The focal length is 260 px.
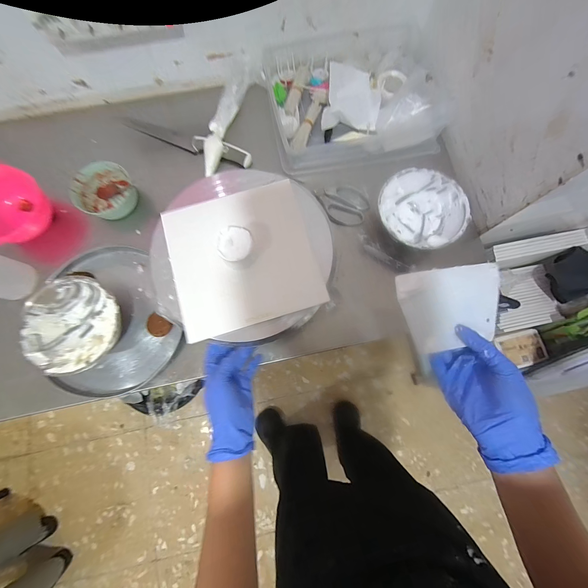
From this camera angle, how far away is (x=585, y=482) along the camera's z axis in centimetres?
109.8

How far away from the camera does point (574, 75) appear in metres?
0.353

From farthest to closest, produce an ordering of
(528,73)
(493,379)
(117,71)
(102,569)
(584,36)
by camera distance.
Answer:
(102,569) > (117,71) > (528,73) > (584,36) > (493,379)

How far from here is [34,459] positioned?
3.694ft

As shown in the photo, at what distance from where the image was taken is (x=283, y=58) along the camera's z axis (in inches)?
23.53

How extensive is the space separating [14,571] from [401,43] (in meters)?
2.166

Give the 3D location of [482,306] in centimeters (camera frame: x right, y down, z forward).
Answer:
(21.1, 1.4, 29.4)

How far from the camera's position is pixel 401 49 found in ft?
2.036

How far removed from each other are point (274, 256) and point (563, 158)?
0.445 meters

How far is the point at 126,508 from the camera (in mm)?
1101

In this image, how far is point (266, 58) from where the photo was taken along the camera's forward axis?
23.44 inches

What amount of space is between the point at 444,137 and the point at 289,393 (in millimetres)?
1072

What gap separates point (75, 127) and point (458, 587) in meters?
1.135

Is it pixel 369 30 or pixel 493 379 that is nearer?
pixel 493 379

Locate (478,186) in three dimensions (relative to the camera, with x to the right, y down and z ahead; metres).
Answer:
(0.383, -0.223, 0.547)

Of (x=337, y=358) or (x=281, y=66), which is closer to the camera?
(x=281, y=66)

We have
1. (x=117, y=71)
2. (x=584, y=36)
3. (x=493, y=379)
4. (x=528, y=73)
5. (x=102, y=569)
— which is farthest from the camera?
(x=102, y=569)

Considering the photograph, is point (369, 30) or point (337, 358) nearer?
point (369, 30)

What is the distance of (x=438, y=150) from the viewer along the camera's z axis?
1.953 feet

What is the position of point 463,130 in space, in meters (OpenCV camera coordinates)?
(0.357, -0.345, 0.555)

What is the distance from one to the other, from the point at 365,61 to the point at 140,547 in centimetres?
181.1

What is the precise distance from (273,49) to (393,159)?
36.3cm

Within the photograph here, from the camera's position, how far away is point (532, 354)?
24.43 inches
